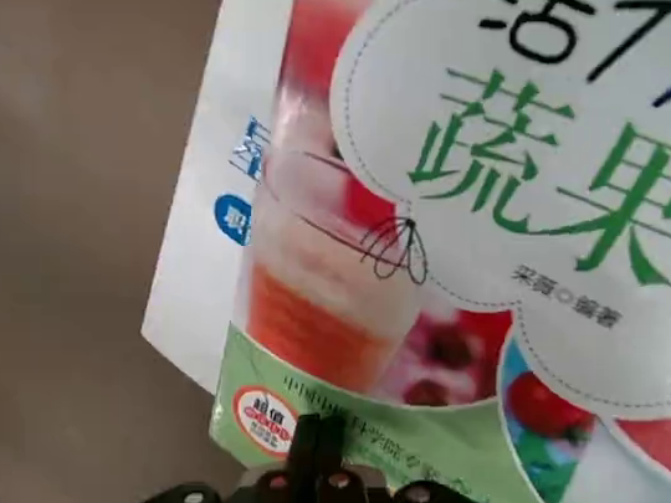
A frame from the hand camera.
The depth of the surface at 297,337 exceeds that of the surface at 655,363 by 1.9 inches.
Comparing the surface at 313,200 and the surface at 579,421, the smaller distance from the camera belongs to the surface at 579,421.
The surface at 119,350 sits 11.8 inches from the camera.
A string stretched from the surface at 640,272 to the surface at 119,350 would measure 11.4 inches.
